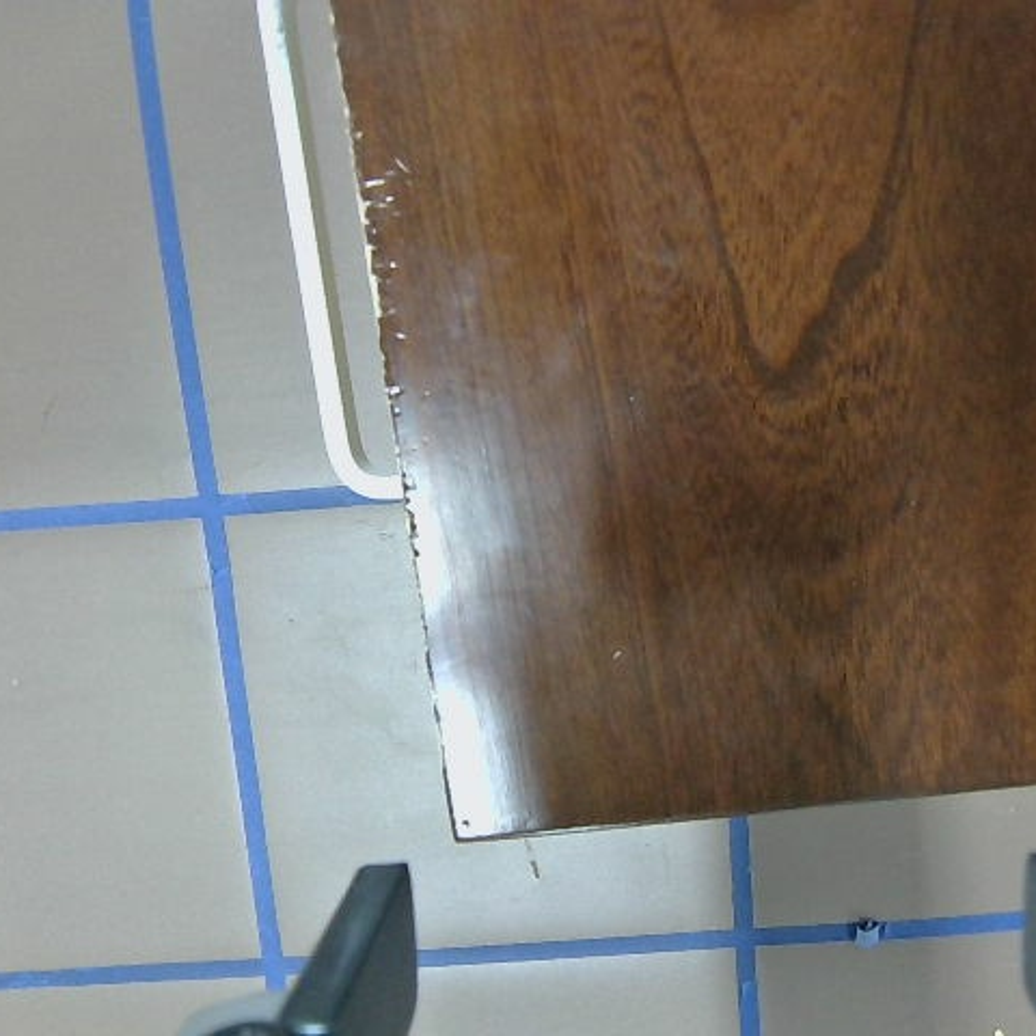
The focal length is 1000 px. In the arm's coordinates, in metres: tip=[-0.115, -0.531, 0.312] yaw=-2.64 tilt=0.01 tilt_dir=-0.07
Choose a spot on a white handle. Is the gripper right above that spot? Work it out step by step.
White handle: pixel (279, 48)
Going straight down, the gripper lands at: (686, 694)
Error right in the image ≈ -0.115 m
Error up in the image ≈ 0.184 m
Image right, in the arm's axes = (cos(yaw), sin(yaw)) = (cos(-2.64), sin(-2.64)) = (-0.877, -0.481)
Image up, in the arm's axes = (-sin(yaw), cos(yaw)) = (0.481, -0.877)
Move = error right × image right + error up × image up = -0.115 × (-0.877, -0.481) + 0.184 × (0.481, -0.877) = (0.189, -0.106) m
New position = tip + move = (-0.115, -0.531) + (0.189, -0.106) = (0.074, -0.637) m
Distance to move = √(0.189² + (-0.106)²) = 0.217 m
Lined up (within 0.02 m)? 0.217 ≥ 0.02, so no
